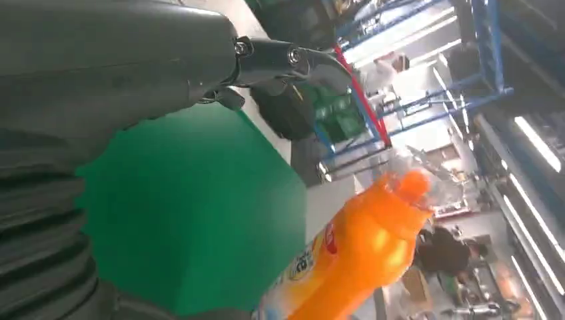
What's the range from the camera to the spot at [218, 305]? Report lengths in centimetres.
The depth is 52.4 cm.

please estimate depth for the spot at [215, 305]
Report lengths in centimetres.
Estimated at 51.8 cm.

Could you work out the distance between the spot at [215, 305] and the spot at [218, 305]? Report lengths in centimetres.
0.8 cm

